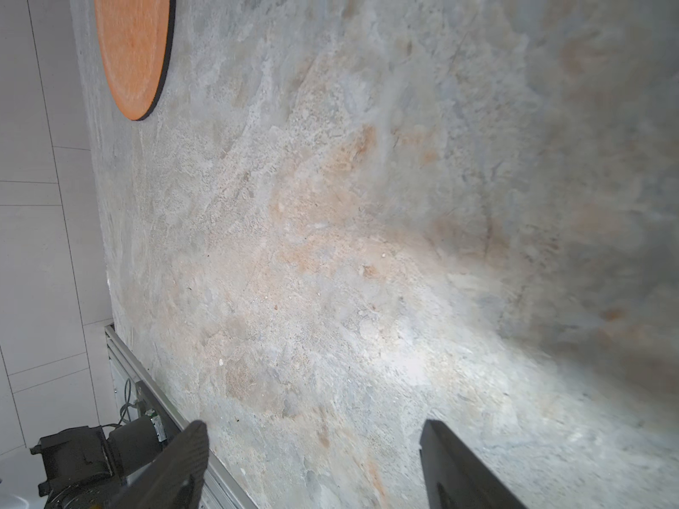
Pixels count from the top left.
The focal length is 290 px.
What vertical jog, in the gripper's frame, puts the fingertips in line with the orange coaster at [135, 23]?
Answer: Shift 6.5 inches up to line up.
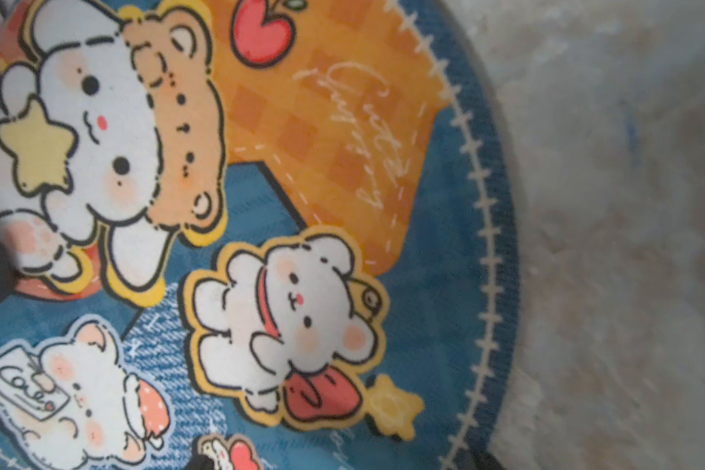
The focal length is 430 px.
What vertical jog, in the gripper's frame, puts the fingertips in line with the bunny coaster at [225, 155]?
Answer: Shift 2.1 inches up to line up.
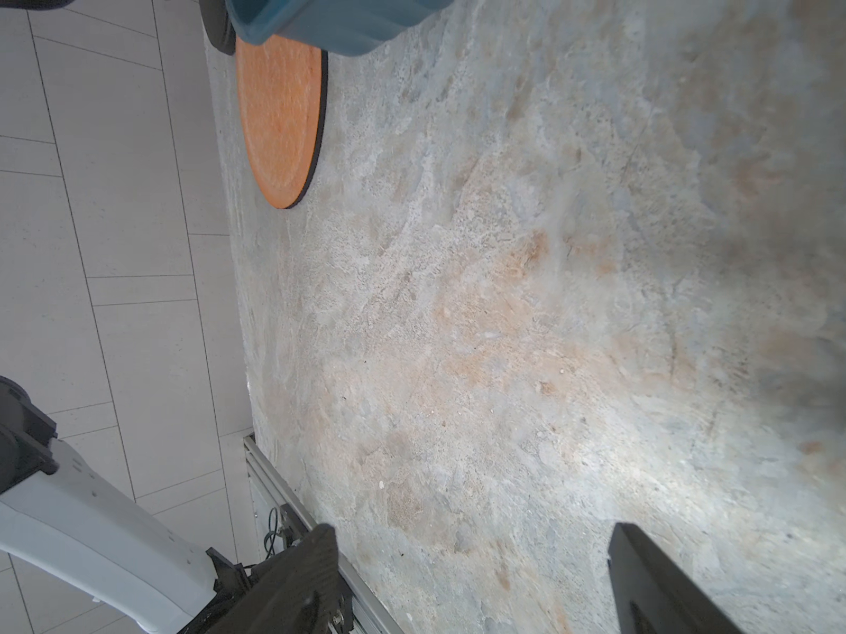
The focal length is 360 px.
What vertical jog, in the gripper's frame, puts the fingertips in line with the orange coaster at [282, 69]?
Answer: Shift 5.7 inches up to line up.
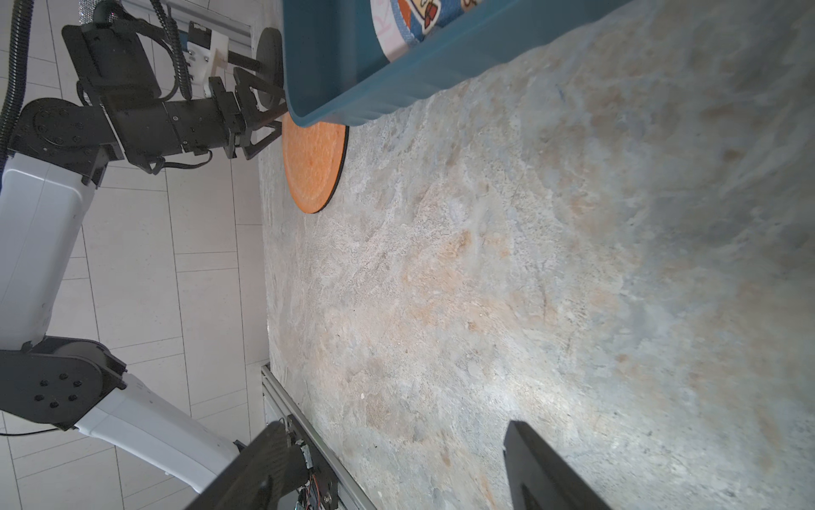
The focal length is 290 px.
What vertical jog, in the gripper's frame, puts the fingertips in line with the orange coaster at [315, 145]?
Answer: Shift 2.1 inches up to line up.
